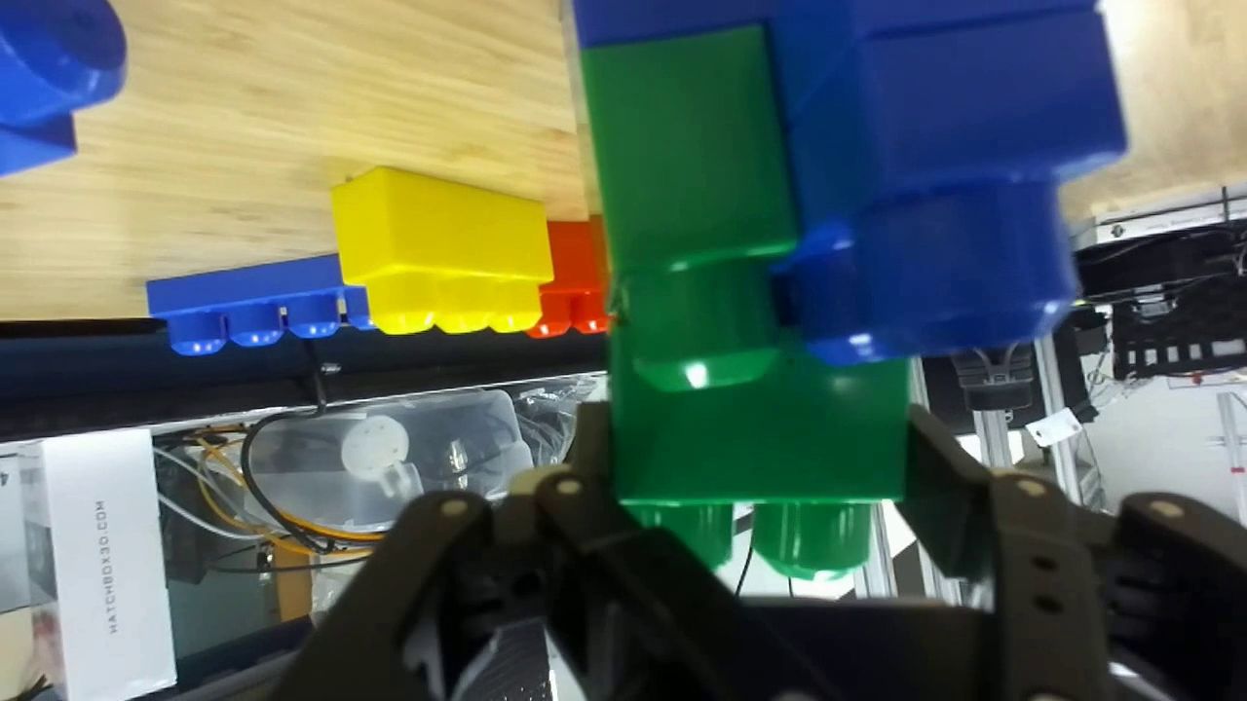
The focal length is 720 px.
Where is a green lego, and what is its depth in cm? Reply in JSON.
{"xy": [677, 91], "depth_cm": 12.3}
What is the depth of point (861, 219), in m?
0.110
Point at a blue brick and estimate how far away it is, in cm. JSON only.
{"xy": [218, 305], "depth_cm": 37.9}
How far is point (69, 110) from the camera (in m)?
0.135
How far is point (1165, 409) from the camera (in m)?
3.644
